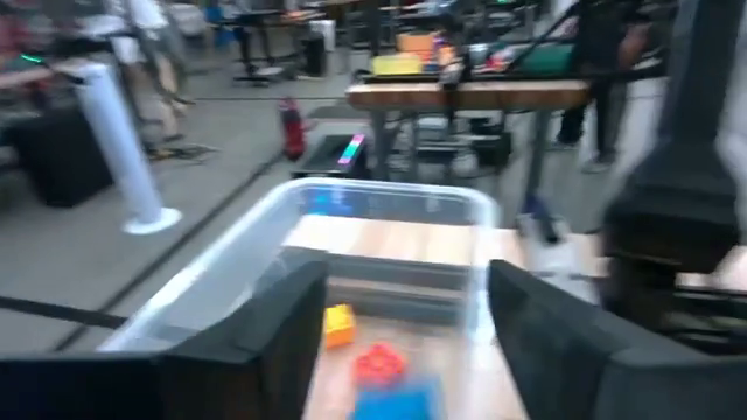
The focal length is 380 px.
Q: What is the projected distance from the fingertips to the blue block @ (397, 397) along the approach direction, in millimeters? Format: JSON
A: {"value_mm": 143}
